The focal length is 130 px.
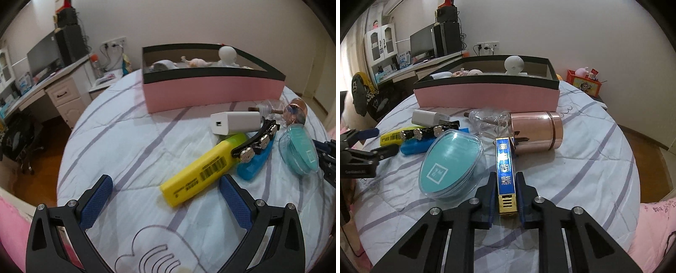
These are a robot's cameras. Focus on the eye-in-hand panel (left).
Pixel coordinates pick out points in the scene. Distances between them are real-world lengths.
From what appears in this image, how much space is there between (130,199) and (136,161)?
3.9cm

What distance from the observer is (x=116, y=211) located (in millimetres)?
92

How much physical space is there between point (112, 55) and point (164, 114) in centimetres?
127.4

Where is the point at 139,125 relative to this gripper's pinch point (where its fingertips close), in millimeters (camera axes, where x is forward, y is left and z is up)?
(29, 31, 50)

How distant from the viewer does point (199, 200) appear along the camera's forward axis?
0.095 meters

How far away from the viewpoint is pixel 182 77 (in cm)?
14.6

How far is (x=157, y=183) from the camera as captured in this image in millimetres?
109

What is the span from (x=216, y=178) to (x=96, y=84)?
1203 mm

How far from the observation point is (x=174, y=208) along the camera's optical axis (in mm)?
92

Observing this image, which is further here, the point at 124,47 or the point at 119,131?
the point at 124,47

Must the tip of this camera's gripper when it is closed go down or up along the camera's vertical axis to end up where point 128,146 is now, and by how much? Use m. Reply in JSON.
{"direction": "up", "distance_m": 0.026}

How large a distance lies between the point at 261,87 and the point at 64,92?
1.111 metres

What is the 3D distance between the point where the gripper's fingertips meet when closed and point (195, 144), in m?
0.043

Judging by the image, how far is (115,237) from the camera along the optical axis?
0.250 feet

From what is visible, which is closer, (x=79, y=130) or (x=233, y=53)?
(x=79, y=130)

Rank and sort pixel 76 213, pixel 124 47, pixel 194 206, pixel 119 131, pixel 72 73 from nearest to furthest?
pixel 76 213 < pixel 194 206 < pixel 119 131 < pixel 72 73 < pixel 124 47

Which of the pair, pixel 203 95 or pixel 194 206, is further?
pixel 203 95

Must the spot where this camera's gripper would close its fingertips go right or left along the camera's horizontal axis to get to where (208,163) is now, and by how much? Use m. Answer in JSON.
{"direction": "right", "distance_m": 0.036}

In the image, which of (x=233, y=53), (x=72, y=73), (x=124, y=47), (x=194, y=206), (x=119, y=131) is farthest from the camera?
(x=124, y=47)

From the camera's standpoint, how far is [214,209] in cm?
8.8

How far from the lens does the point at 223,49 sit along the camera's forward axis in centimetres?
21.3

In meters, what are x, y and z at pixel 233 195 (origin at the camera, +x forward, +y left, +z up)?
(0.078, -0.050, -0.042)

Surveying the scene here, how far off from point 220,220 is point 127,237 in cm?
7.4

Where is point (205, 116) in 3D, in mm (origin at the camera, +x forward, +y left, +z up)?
(165, -54, 30)

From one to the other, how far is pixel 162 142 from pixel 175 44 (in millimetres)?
305

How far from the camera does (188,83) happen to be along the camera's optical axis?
15.3cm

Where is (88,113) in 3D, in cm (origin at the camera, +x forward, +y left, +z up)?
(19.4, 13.3, 4.4)
